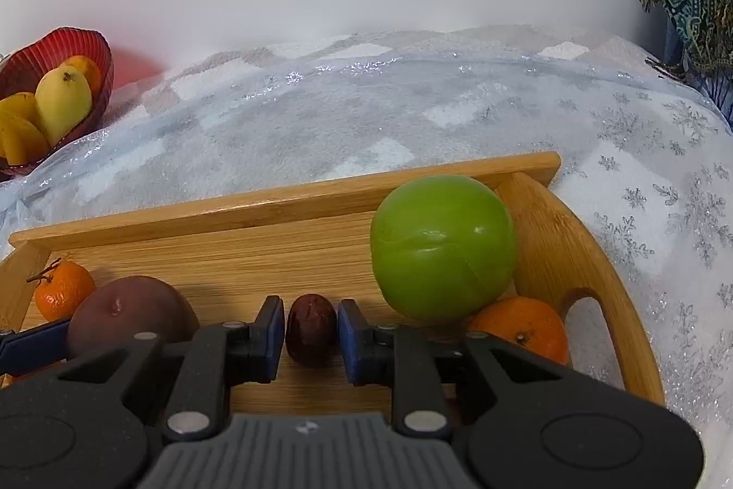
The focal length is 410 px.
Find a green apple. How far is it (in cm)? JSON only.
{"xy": [442, 232], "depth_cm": 13.2}
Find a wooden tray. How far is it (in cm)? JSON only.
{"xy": [233, 250], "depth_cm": 22.0}
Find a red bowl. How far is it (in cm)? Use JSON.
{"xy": [21, 73], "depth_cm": 45.0}
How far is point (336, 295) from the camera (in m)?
0.186
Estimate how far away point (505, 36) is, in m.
0.394
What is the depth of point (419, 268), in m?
0.135
